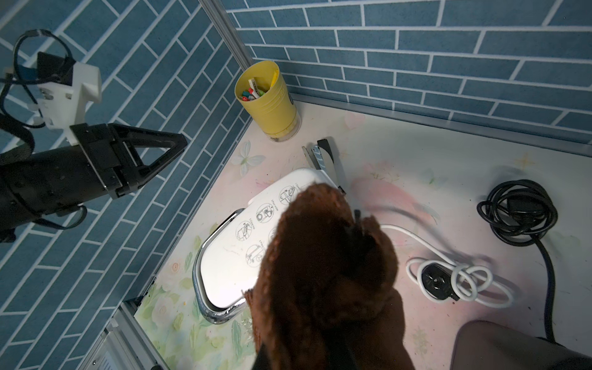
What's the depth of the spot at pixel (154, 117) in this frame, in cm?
49.9 centimetres
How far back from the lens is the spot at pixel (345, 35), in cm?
43.0 centimetres
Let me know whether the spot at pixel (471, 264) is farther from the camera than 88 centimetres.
no
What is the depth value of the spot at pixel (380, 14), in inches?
14.4 inches
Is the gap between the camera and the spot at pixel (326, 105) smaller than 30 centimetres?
no
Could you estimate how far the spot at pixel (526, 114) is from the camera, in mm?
382 millimetres
